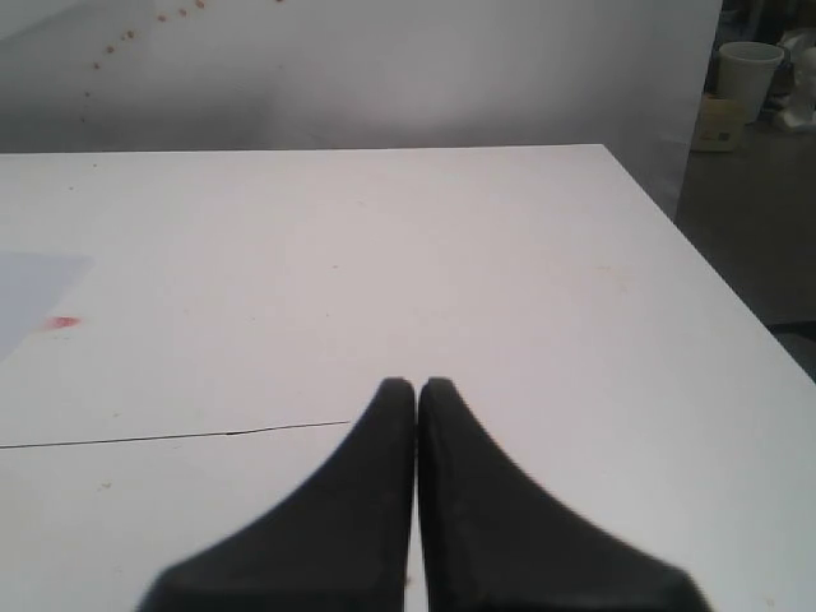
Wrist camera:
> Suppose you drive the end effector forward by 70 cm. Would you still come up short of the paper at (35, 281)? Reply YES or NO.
NO
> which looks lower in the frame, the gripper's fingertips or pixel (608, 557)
pixel (608, 557)
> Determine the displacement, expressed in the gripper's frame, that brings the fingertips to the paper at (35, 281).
left: 10.5 in; down: 3.4 in; forward: 13.1 in
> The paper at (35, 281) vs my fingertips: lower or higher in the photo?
higher
